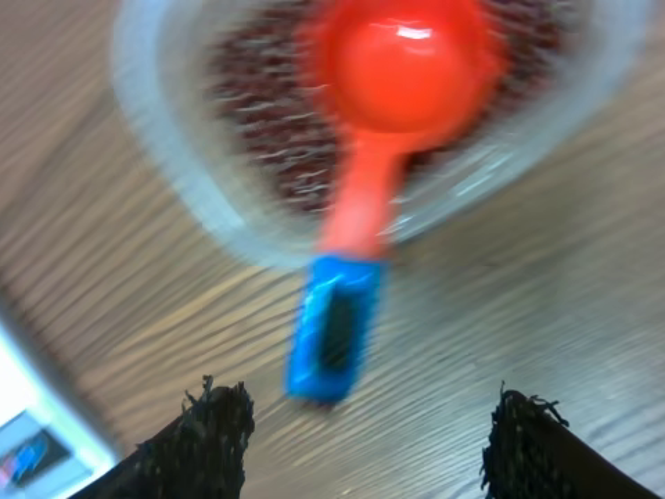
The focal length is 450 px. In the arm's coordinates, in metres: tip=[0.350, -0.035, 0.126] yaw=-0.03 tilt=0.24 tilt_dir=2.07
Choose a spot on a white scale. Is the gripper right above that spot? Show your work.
White scale: pixel (24, 448)
Spot straight below the gripper: (410, 256)
Error right in the picture ≈ -0.228 m
Error up in the picture ≈ -0.123 m
Picture right, in the arm's axes = (cos(yaw), sin(yaw)) = (cos(-0.03), sin(-0.03)) = (1.000, -0.030)
Picture up, in the arm's axes = (-sin(yaw), cos(yaw)) = (0.030, 1.000)
Move = error right * picture right + error up * picture up = -0.228 * (1.000, -0.030) + (-0.123) * (0.030, 1.000) = (-0.232, -0.116) m
Target = tip + move = (0.350, -0.035) + (-0.232, -0.116) = (0.118, -0.151) m
Distance to move = sqrt((-0.232)^2 + (-0.116)^2) = 0.259 m
Lined up (within 0.02 m)? 0.259 >= 0.02, so no
